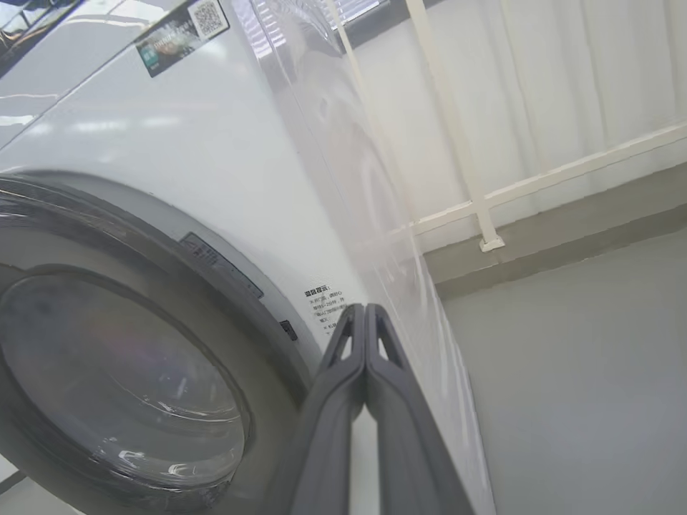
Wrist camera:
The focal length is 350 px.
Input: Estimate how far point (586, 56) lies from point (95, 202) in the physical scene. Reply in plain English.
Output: The Euclidean distance from point (95, 202) to point (586, 56) measures 1.063 meters.
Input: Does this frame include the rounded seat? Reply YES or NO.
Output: NO
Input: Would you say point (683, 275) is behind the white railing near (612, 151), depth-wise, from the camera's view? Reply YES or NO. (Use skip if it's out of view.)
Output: NO
